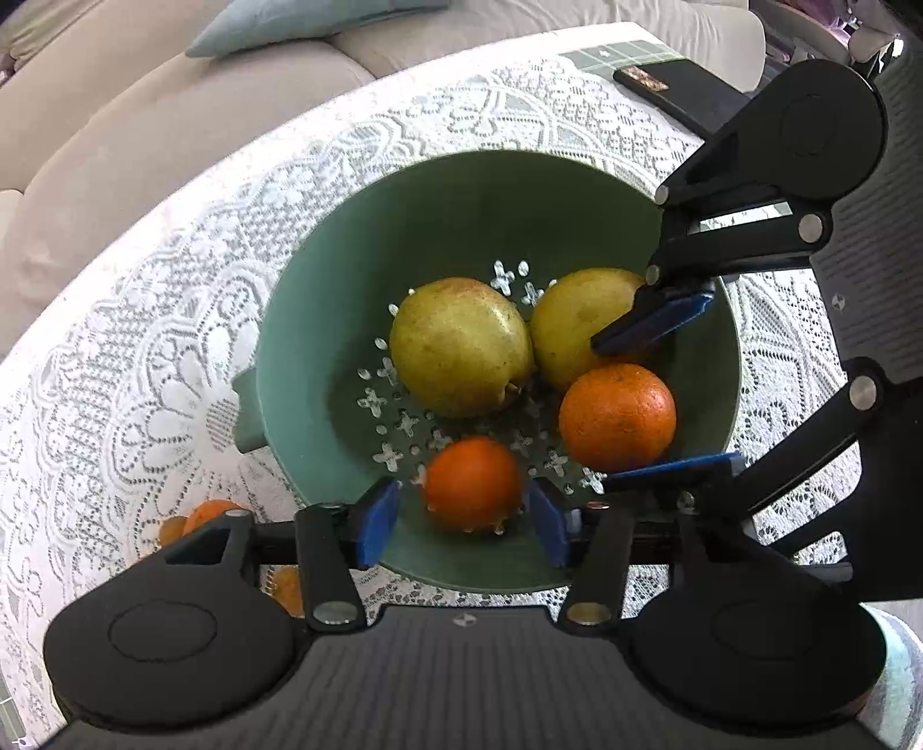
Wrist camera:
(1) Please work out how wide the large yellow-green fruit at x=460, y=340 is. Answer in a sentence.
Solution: For the large yellow-green fruit at x=460, y=340, the width is 2.4 inches.
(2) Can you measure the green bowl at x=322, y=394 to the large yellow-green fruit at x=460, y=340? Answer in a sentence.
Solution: The Euclidean distance from the green bowl at x=322, y=394 to the large yellow-green fruit at x=460, y=340 measures 2.7 inches.
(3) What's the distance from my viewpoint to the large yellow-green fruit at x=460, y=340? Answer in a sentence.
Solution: From the look of it, the large yellow-green fruit at x=460, y=340 is 6.9 inches from the camera.
